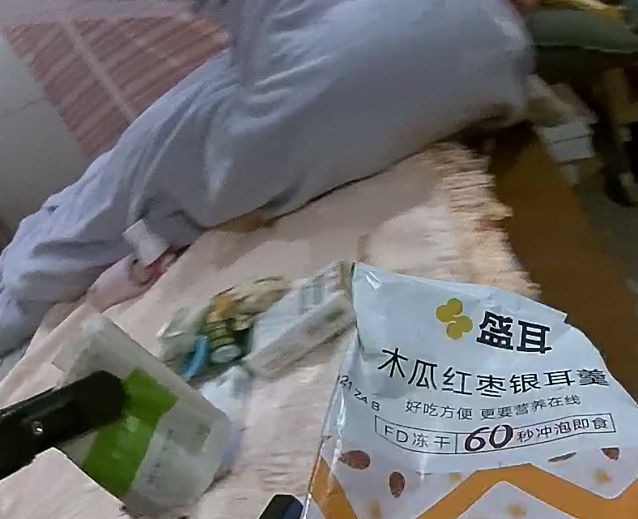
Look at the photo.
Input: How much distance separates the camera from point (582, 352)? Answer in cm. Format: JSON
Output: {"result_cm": 11.1}
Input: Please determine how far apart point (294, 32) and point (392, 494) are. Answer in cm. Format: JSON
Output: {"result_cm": 50.0}
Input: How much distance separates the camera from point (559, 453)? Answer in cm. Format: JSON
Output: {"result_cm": 9.0}
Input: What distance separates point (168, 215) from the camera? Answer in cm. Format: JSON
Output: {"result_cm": 71.8}
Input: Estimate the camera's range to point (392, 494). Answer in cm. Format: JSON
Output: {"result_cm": 9.4}
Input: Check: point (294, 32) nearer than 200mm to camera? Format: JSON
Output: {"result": false}
